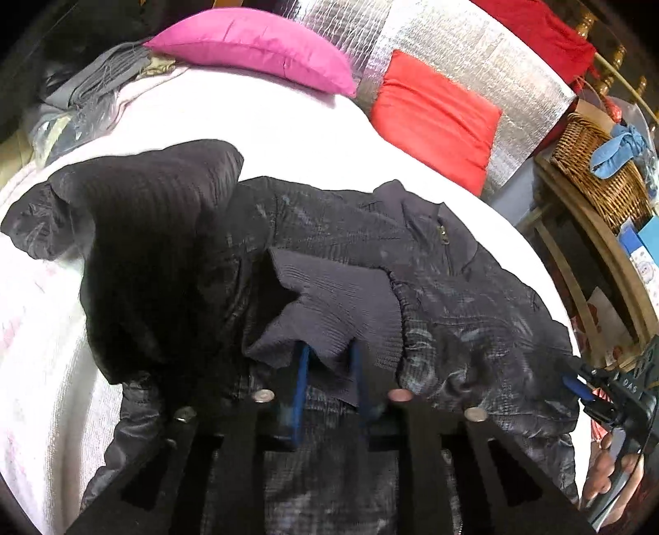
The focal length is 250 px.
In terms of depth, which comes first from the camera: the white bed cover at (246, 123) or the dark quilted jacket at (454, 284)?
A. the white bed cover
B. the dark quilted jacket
B
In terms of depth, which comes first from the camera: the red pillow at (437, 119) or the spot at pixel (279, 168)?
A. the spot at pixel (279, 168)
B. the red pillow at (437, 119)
A
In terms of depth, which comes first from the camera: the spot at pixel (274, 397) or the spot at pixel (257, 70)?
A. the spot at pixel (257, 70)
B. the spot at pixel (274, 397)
B
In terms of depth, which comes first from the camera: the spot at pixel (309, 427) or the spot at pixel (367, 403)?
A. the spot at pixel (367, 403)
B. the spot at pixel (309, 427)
A
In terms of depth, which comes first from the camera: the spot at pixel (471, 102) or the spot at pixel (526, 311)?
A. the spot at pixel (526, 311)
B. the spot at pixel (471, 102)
A
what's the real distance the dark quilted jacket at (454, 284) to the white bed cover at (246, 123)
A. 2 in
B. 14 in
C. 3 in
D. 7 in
B
